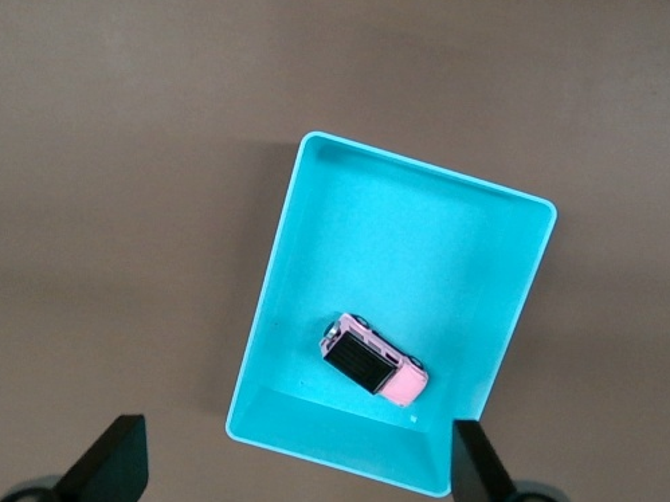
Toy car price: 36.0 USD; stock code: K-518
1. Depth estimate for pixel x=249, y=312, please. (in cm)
60.2 centimeters
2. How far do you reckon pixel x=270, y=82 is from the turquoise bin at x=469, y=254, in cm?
28.2 centimeters
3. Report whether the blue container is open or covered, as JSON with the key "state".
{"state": "open"}
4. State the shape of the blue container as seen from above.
It is a rectangle with rounded corners.
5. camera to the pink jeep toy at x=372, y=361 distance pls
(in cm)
55.0 centimeters
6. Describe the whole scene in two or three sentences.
A bright turquoise plastic bin sits at an angle on a plain brown surface, with a small pink toy car with a black roof inside it. Two dark gripper fingers are visible at the bottom of the view.
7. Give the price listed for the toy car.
36.0 USD
